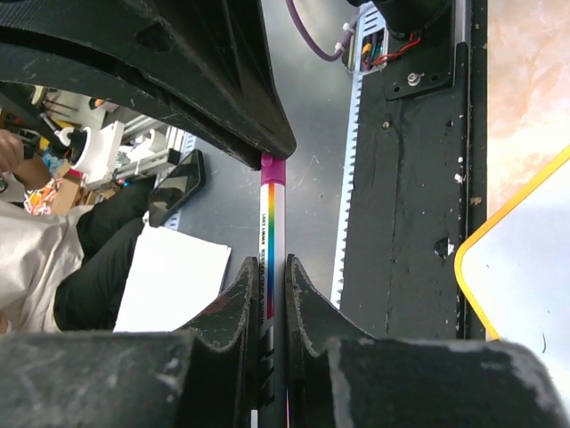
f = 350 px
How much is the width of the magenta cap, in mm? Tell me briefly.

roughly 10 mm

